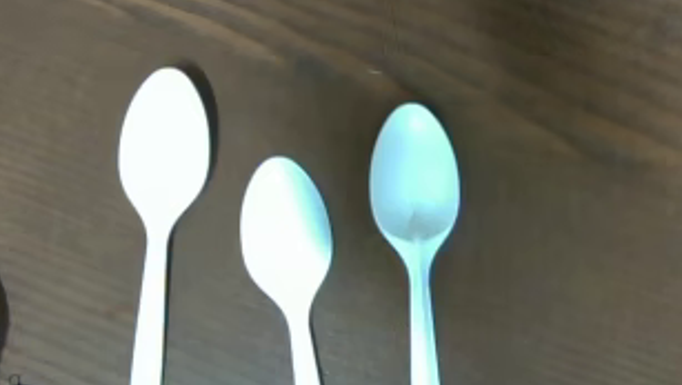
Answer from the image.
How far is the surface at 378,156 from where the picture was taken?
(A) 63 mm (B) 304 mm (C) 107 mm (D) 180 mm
(B) 304 mm
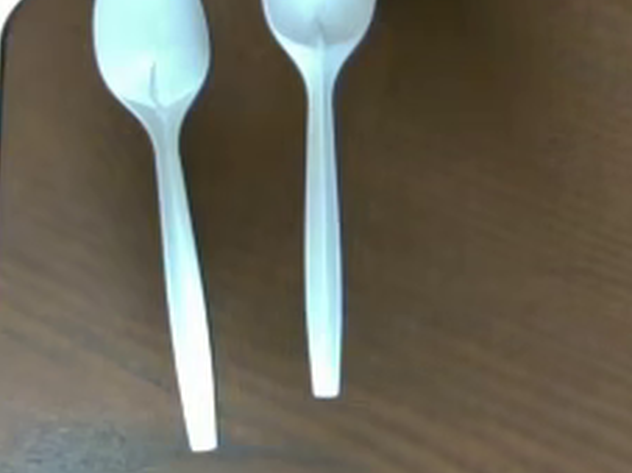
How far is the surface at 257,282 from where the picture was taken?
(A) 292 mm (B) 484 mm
(A) 292 mm
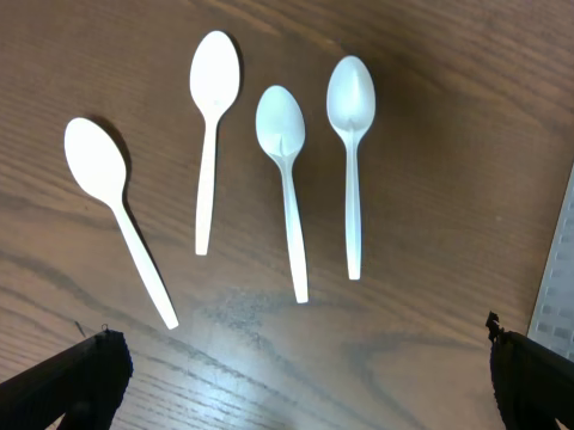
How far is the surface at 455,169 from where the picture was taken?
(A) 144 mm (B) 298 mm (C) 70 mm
(B) 298 mm
